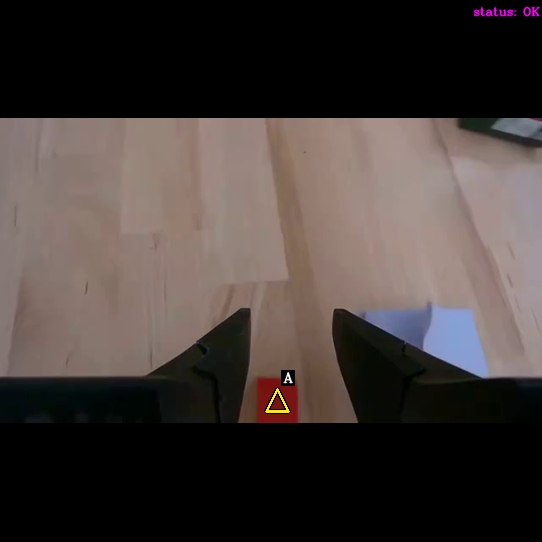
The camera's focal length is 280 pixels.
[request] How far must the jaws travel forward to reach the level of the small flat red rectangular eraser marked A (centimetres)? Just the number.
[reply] 0.7
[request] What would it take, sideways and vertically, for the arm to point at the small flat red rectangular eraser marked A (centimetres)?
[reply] left: 0.6; down: 4.9
